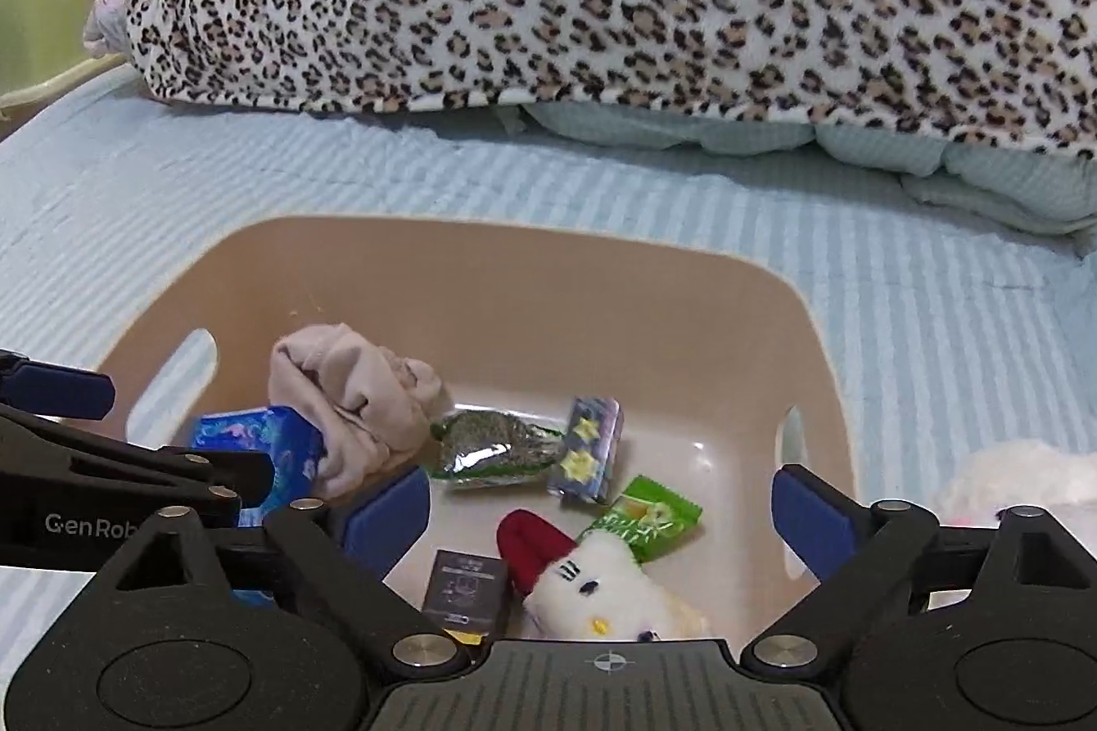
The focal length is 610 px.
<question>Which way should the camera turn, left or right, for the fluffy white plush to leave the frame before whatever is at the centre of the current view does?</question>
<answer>Left.</answer>
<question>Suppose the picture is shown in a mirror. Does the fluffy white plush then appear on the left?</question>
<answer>Yes.</answer>
